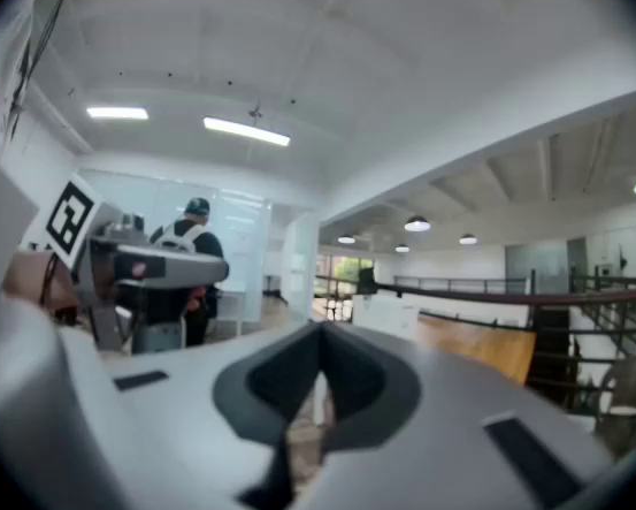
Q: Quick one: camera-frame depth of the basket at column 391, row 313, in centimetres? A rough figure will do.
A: 80 cm
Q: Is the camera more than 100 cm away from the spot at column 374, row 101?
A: yes
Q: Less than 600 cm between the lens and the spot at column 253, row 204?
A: yes
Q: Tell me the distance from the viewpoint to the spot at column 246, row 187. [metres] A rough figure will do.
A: 3.09 m
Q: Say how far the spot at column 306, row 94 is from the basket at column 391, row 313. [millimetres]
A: 3178 mm
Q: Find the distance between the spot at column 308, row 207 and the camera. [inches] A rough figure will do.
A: 142 in
